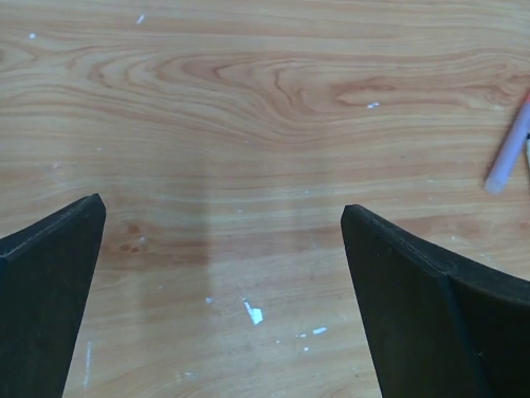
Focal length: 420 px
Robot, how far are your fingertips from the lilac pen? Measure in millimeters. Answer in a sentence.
From the fingertips, the distance to the lilac pen comes to 259 mm.
